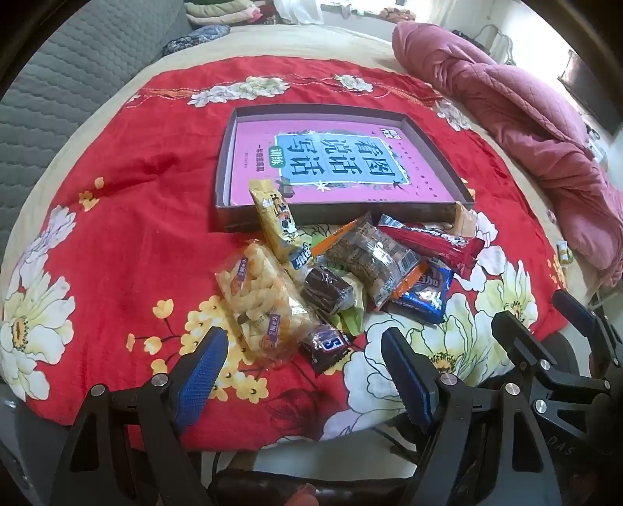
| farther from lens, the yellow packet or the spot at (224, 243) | the spot at (224, 243) |
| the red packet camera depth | 0.186 meters |
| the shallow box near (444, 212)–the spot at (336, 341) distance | 0.201 meters |
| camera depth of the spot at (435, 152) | 0.300 meters |
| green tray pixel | not in the image |
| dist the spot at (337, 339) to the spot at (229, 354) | 0.082 meters |
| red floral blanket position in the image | (129, 202) |
